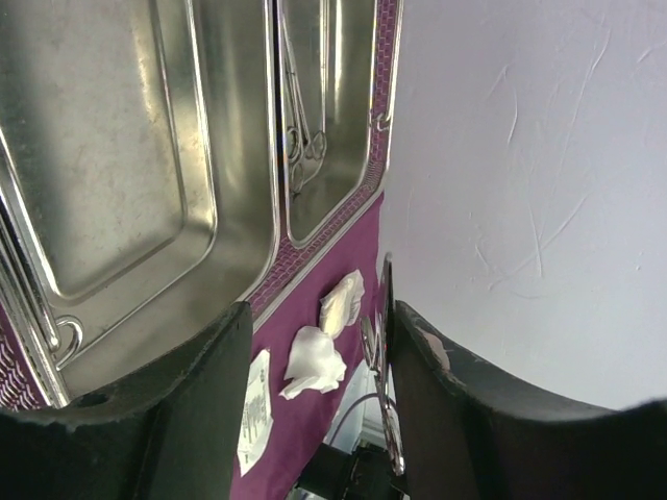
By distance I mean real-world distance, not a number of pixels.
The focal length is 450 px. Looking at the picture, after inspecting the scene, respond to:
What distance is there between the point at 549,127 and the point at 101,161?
22.23 inches

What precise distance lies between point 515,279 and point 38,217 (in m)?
0.662

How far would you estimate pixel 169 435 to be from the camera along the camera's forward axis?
0.223 feet

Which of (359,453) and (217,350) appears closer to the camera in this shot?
(217,350)

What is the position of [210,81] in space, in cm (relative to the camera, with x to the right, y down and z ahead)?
(-6.9, -9.4, 24.8)

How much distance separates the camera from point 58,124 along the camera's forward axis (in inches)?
6.95

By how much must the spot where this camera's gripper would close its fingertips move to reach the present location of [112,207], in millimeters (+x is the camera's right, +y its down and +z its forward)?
(-100, -39, 62)

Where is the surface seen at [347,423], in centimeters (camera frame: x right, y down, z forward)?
(2.4, 30.6, 79.3)

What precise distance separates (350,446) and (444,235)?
45.1 cm

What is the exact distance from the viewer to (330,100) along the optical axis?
398mm

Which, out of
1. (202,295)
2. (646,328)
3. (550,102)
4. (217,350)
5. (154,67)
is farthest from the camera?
(646,328)

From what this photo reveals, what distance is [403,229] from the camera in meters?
0.739

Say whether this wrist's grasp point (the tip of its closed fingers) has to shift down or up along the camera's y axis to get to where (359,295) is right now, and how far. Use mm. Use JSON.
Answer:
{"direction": "down", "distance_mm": 44}

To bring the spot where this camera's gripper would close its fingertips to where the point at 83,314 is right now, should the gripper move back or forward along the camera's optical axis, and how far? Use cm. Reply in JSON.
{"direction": "forward", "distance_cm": 6.1}

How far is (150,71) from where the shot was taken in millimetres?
213

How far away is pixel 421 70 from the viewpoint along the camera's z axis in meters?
0.624

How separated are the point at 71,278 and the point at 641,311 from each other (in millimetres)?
718

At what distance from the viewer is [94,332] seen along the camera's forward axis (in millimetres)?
219

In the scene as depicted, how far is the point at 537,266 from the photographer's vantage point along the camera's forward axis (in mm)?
679

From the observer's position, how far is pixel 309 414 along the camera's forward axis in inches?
23.11

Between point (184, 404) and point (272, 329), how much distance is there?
0.358m

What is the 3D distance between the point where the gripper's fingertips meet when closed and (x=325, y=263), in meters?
0.369

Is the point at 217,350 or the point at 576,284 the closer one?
the point at 217,350

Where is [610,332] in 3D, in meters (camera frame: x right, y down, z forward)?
(0.414, 0.124, 0.677)

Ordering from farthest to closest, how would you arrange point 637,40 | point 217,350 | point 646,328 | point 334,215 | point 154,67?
point 646,328
point 637,40
point 334,215
point 154,67
point 217,350

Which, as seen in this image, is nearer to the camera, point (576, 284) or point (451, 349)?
point (451, 349)

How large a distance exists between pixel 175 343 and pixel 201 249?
7.1 cm
